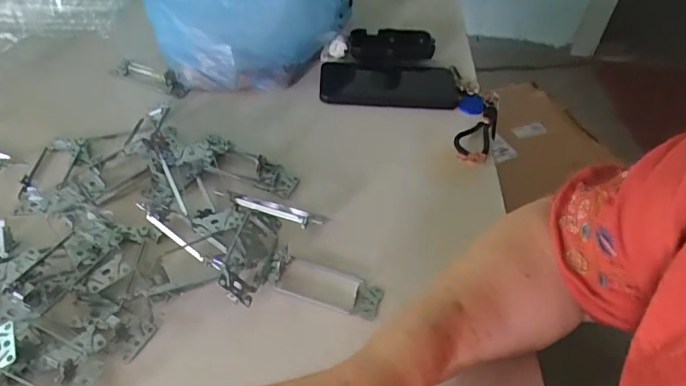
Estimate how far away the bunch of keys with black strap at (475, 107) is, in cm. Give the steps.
Edge pixels: (455, 66), (459, 157)
True size ≈ 10.7 cm
Size in the image = √((459 - 455)² + (157 - 66)²) = 91 px
Focal length ≈ 510 px
Depth = focal length × true size / size in the image = 510 × 10.7 / 91 = 60.0 cm
